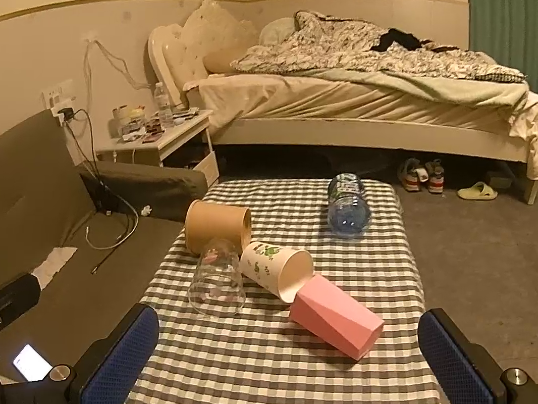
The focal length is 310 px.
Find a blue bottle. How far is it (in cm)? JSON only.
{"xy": [346, 207], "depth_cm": 48.6}
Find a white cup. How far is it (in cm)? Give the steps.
Pixel: (275, 270)
Edges: (262, 287), (288, 247)
Size in the image = √((288 − 262)² + (287 − 247)²) = 48 px
True size ≈ 6.2 cm
Depth = focal length × true size ÷ size in the image = 310 × 6.2 ÷ 48 = 40.0 cm
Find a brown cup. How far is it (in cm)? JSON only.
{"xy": [217, 228], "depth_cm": 44.8}
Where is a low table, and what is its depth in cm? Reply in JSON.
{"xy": [270, 384], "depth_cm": 30.7}
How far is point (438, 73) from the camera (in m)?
1.263
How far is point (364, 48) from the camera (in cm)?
161.0
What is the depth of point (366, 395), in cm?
28.4
